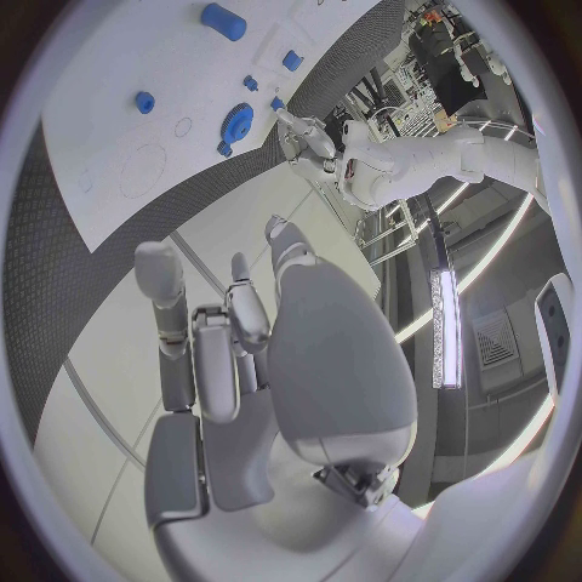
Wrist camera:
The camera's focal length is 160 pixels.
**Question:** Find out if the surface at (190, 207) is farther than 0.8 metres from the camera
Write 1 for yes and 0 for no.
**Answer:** 0

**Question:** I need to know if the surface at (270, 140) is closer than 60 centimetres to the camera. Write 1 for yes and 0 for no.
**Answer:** 1

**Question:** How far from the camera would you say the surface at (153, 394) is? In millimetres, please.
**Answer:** 829 millimetres.

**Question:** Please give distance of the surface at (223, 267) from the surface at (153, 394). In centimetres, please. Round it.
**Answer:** 89 centimetres.

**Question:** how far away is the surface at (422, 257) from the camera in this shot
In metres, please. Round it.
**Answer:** 2.40 metres.

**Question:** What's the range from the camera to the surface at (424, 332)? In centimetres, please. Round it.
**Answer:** 186 centimetres.

